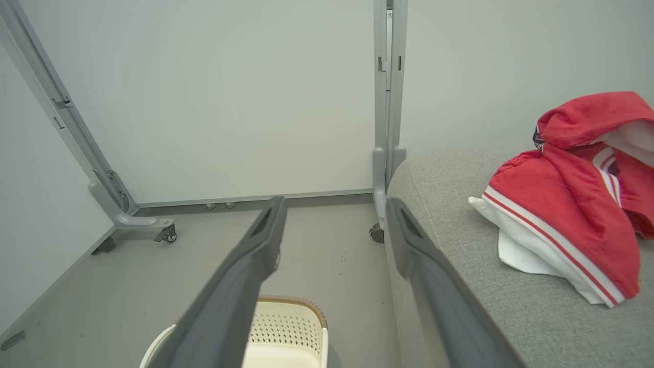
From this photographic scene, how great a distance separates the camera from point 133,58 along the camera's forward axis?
701 mm

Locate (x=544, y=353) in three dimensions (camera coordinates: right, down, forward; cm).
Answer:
(18.5, 14.4, 20.2)

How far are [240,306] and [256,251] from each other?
1.8 cm

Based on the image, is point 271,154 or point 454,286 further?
point 271,154

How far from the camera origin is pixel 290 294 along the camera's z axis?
66.5 cm

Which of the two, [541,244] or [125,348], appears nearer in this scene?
[541,244]

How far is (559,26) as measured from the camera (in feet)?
2.013

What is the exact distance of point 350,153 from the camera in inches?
32.81

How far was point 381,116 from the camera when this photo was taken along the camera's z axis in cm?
76.5

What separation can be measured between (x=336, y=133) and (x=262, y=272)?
742mm

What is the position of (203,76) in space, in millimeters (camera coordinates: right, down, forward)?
(-356, -309, 722)

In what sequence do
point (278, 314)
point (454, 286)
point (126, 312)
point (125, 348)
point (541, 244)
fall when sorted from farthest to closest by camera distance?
point (126, 312) → point (125, 348) → point (278, 314) → point (541, 244) → point (454, 286)

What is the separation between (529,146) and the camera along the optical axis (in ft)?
1.519

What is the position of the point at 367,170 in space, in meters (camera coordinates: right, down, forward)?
(0.143, -0.041, 0.865)

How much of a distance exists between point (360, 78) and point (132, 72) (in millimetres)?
667

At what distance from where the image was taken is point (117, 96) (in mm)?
759

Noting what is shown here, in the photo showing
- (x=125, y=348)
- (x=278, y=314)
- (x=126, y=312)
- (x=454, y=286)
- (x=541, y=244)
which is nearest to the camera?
(x=454, y=286)

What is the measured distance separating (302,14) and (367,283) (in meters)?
0.718

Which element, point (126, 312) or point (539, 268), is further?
point (126, 312)

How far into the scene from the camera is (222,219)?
38.21 inches

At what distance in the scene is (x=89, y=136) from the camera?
82.7cm

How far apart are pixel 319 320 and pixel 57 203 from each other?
0.822 m

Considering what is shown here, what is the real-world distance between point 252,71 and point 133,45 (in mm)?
338
